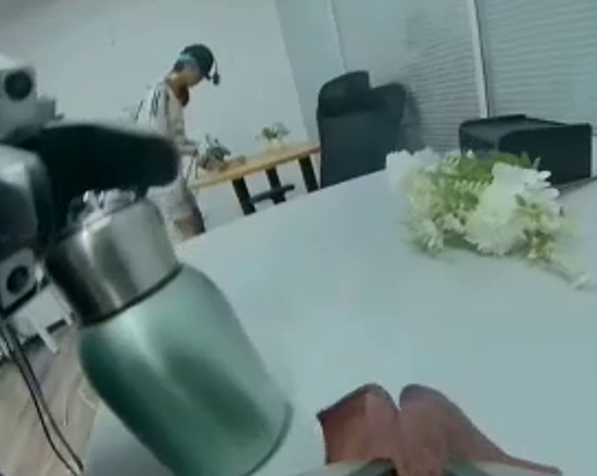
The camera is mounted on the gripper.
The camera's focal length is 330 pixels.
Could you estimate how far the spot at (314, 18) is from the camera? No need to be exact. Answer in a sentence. The spot at (314, 18) sits 2.1 metres from the camera.
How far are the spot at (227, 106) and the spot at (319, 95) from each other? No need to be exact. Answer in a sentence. A straight line from the spot at (227, 106) to the spot at (319, 95) would be 1.5 metres long.
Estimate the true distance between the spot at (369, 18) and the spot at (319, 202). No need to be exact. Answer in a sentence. Measured point to point, the spot at (369, 18) and the spot at (319, 202) are 1.4 metres apart.
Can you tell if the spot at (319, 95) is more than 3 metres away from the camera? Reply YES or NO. NO
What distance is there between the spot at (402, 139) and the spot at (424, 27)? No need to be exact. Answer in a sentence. Taking depth into account, the spot at (402, 139) and the spot at (424, 27) are 0.5 metres apart.
